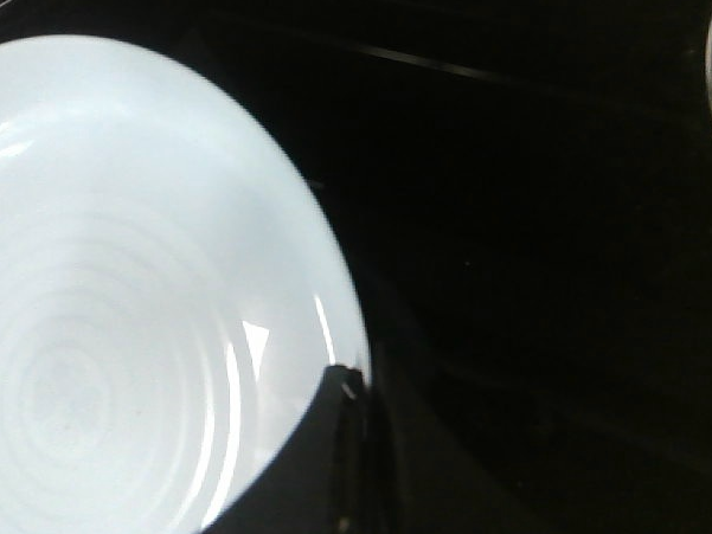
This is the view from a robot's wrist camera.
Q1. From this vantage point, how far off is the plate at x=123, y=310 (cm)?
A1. 14.7

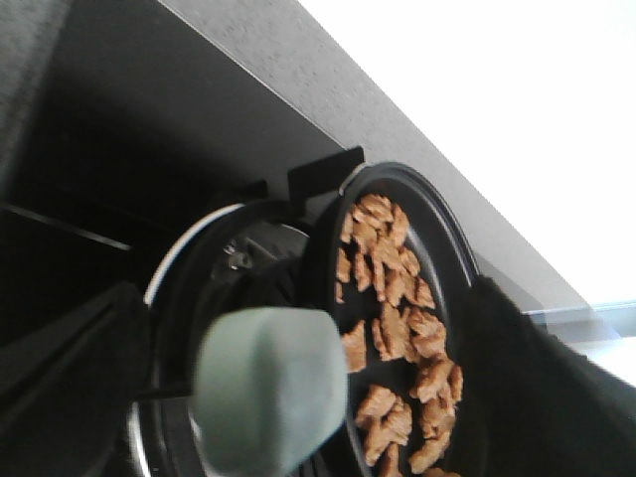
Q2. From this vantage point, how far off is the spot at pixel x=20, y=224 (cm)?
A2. 18.1

